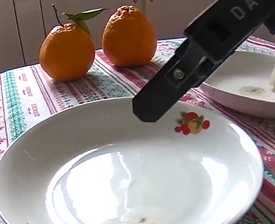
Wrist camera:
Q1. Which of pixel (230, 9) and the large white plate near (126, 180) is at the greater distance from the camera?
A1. the large white plate near (126, 180)

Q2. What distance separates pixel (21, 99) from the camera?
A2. 15.5 inches

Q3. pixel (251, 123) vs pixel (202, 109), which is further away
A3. pixel (251, 123)

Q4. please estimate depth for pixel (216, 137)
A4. 9.1 inches

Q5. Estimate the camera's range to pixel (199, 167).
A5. 8.6 inches

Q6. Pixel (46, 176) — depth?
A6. 8.4 inches

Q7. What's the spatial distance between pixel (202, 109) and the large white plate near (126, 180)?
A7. 3.5 inches

